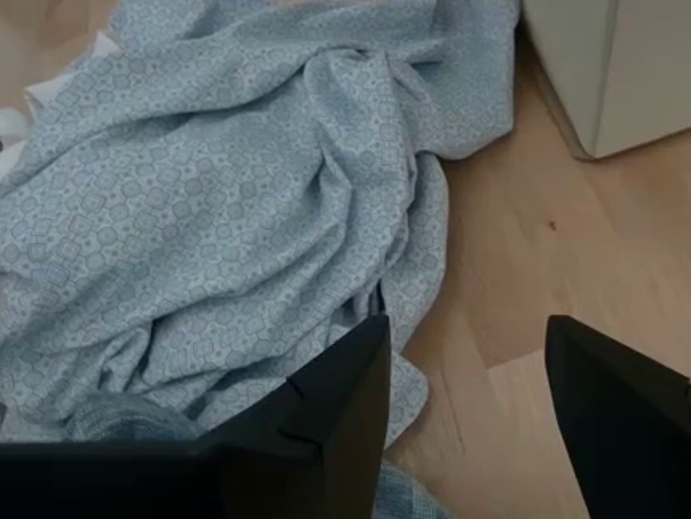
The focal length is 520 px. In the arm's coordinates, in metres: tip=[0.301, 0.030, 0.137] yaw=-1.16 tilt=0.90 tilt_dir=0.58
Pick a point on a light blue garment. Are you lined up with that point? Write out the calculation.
Light blue garment: at (206, 182)
Spot straight below the gripper: (506, 445)
Gap right in the image ~ -0.120 m
Gap up in the image ~ 0.103 m
Image right, in the arm's axes = (cos(yaw), sin(yaw)) = (cos(-1.16), sin(-1.16)) = (0.399, -0.917)
Image up, in the arm's axes = (-sin(yaw), cos(yaw)) = (0.917, 0.399)
Move = gap right * image right + gap up * image up = -0.120 * (0.399, -0.917) + 0.103 * (0.917, 0.399) = (0.047, 0.151) m
New position = tip + move = (0.301, 0.030) + (0.047, 0.151) = (0.348, 0.181) m
Distance to move = sqrt(0.047**2 + 0.151**2) = 0.158 m
Lined up (within 0.02 m)? 0.158 >= 0.02, so no
